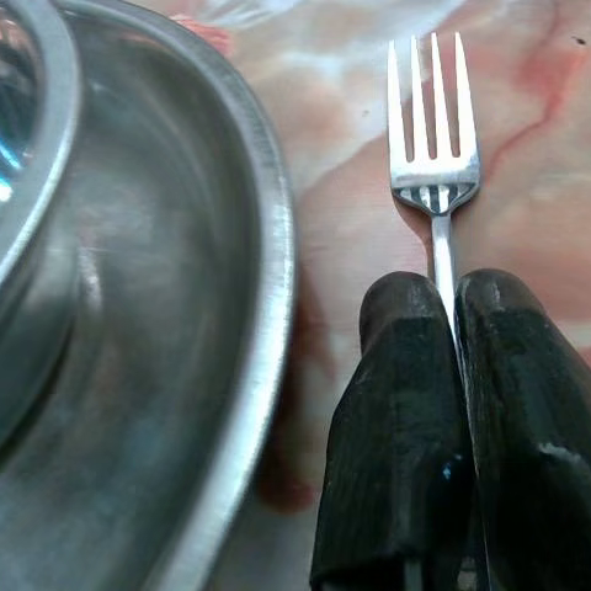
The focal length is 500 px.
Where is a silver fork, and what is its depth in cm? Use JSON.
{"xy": [436, 185], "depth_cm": 12.0}
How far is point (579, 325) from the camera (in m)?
0.104
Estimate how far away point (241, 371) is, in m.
0.072
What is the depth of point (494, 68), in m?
0.144
